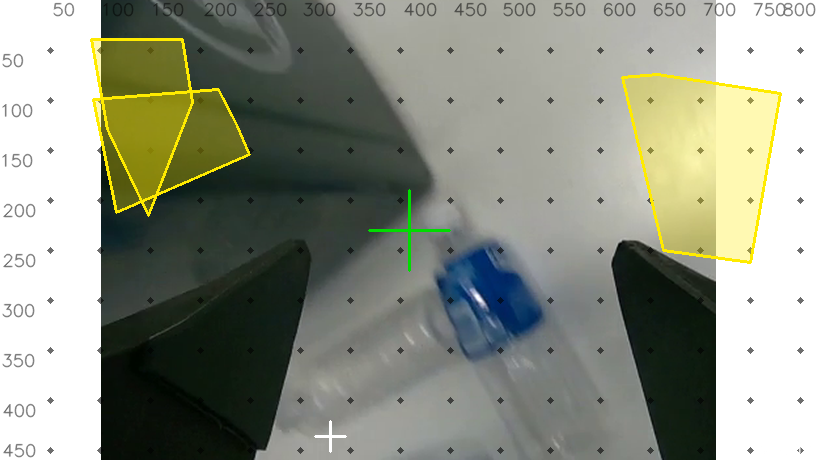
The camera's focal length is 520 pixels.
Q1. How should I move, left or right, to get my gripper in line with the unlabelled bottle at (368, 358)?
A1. Left.

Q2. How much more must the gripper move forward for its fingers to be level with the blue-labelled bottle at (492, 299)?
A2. 3.5 inches.

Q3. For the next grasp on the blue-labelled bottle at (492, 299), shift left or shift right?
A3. Right.

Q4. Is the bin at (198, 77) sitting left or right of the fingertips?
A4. Left.

